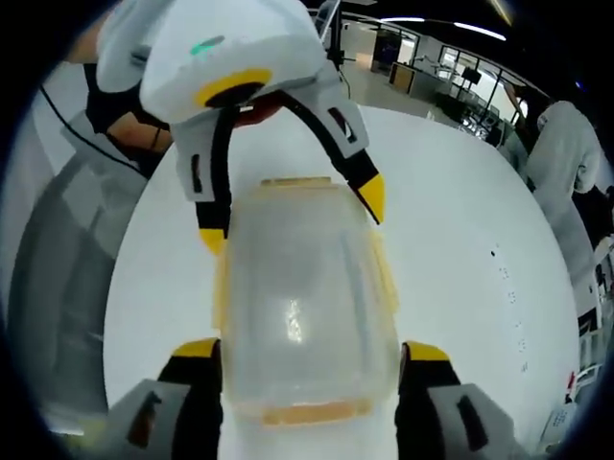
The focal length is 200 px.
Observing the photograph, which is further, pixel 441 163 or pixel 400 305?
pixel 441 163

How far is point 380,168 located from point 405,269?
18.2 centimetres

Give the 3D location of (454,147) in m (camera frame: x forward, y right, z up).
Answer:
(0.402, 0.407, 0.275)

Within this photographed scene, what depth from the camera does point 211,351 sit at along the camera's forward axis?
0.081 meters

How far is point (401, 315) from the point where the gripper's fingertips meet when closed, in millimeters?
102

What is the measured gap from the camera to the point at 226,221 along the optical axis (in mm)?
139

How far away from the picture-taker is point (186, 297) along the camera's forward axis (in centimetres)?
18.2

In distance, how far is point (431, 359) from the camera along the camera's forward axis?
72mm

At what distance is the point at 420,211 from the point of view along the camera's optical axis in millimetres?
257

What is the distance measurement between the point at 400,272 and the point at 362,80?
5052 millimetres

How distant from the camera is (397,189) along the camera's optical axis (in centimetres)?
27.8

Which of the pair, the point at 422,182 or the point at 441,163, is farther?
the point at 441,163

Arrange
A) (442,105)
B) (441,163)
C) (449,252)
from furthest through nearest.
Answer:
(442,105), (441,163), (449,252)

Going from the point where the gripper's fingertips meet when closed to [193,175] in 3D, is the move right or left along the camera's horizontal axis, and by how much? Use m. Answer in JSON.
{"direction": "left", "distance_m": 0.089}

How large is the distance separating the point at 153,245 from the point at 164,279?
6.0cm

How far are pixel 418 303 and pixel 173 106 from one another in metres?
0.250

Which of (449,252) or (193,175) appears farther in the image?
(449,252)

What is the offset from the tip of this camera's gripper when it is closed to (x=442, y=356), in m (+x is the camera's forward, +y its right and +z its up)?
(-0.055, 0.056, 0.000)

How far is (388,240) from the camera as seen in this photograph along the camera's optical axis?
0.229 meters

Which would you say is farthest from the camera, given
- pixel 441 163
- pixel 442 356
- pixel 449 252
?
pixel 441 163

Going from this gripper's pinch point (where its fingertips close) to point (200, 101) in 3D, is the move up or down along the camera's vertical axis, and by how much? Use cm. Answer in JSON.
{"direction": "up", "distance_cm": 11.0}

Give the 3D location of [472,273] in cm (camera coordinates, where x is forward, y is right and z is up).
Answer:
(20.7, 22.6, -3.9)

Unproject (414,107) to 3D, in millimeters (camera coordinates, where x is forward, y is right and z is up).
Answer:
(2671, 1958, 2533)

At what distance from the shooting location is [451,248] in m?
0.227

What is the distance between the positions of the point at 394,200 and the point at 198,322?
289 mm

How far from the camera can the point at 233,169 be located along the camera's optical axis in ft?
0.945

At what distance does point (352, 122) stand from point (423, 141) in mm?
417
